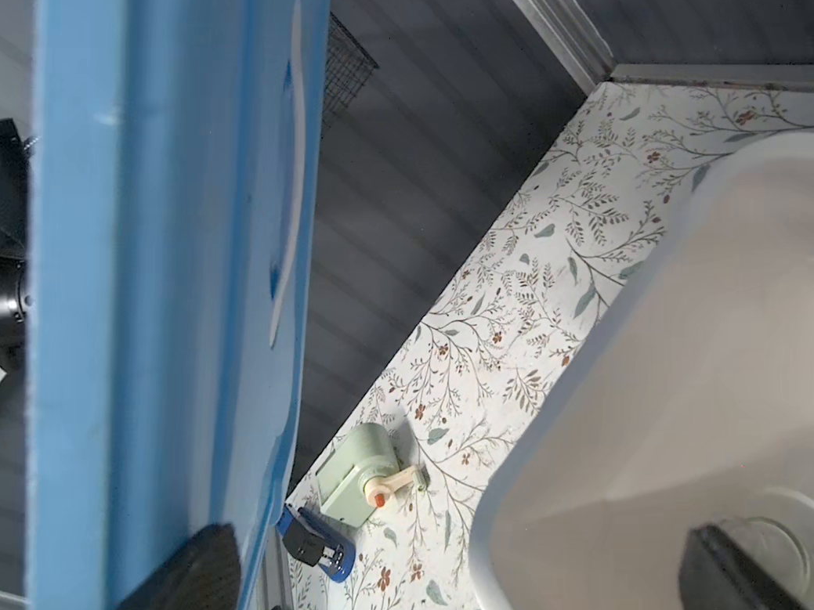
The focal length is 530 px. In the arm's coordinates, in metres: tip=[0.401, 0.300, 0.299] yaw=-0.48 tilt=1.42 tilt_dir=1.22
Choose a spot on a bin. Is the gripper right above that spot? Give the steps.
Bin: at (631, 318)
Going straight down, the gripper lands: below the image
Offset right in the image ≈ 0.012 m
Offset up in the image ≈ 0.133 m
Image right, in the arm's axes = (cos(yaw), sin(yaw)) = (cos(-0.48), sin(-0.48)) = (0.887, -0.462)
Image up, in the arm's axes = (-sin(yaw), cos(yaw)) = (0.462, 0.887)
Move = offset right × image right + offset up × image up = 0.012 × (0.887, -0.462) + 0.133 × (0.462, 0.887) = (0.072, 0.112) m
Goal = tip + move = (0.401, 0.300) + (0.072, 0.112) = (0.473, 0.412) m
Distance to move = √(0.072² + 0.112²) = 0.133 m
Lined up (within 0.02 m)? 0.133 ≥ 0.02, so no
